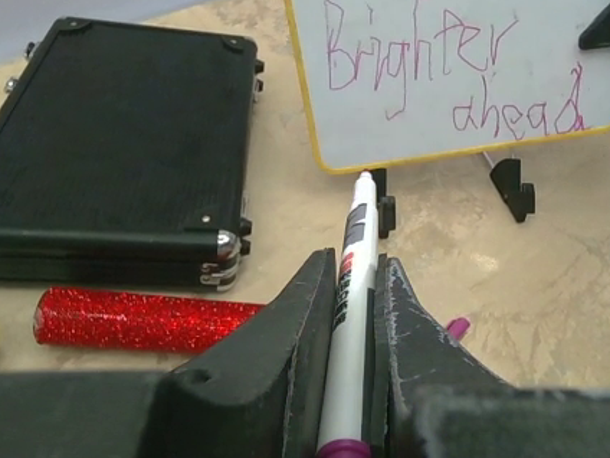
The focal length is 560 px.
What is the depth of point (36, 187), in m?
0.411
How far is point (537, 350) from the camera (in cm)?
47.0
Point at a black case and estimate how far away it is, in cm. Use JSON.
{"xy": [101, 179], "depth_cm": 42.9}
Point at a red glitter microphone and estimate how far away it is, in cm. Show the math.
Location: (88, 319)
Edge pixels: (145, 350), (149, 296)
Size in pixels = sqrt((149 - 145)^2 + (350 - 296)^2) = 54 px
Physical size ≈ 3.7 cm
Distance from the camera = focal length * physical size / size in pixels = 560 * 3.7 / 54 = 38.4 cm
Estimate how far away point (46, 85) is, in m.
0.491
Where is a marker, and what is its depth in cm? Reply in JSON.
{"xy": [344, 452], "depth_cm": 8.9}
